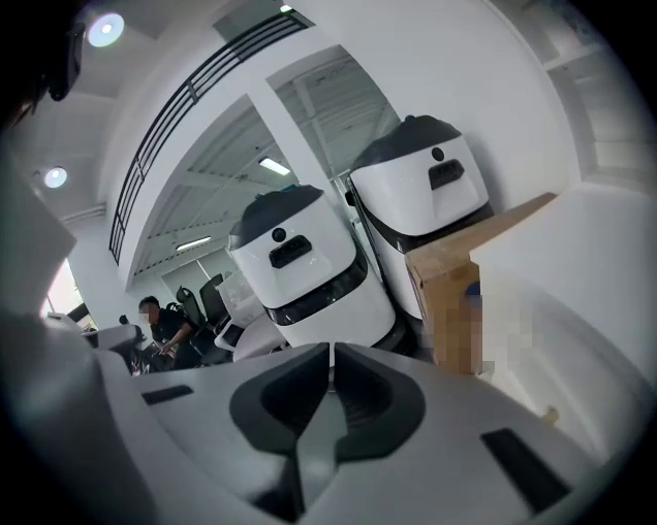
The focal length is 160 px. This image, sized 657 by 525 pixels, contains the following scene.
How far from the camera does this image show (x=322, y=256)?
60.9 cm

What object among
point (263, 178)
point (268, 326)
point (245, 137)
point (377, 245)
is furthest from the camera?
point (263, 178)

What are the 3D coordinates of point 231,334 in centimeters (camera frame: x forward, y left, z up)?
(112.2, 81.1, -60.1)

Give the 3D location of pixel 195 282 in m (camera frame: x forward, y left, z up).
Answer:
(4.737, 4.869, -0.699)

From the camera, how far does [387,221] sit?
597mm

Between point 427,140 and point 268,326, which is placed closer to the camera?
point 427,140

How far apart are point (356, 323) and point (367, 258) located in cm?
30.9

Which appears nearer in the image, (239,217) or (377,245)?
(377,245)

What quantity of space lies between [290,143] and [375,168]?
3.421 ft

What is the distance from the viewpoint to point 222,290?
1.237 m

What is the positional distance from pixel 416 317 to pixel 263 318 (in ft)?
3.769

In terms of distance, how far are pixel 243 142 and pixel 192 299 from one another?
2339mm

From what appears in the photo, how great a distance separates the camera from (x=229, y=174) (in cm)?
250.3

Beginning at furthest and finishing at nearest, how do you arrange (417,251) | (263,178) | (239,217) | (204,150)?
(239,217) → (263,178) → (204,150) → (417,251)

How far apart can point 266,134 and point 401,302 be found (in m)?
2.944

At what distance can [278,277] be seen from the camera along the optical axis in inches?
23.91

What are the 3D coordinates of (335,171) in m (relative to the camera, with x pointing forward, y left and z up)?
(6.041, -0.267, 3.827)

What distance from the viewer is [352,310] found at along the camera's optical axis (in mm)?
671

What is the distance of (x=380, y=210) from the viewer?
1.988 feet

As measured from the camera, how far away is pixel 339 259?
622 millimetres

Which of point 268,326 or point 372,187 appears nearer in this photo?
point 372,187

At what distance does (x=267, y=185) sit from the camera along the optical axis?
380.5cm

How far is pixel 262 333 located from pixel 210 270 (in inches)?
241.61
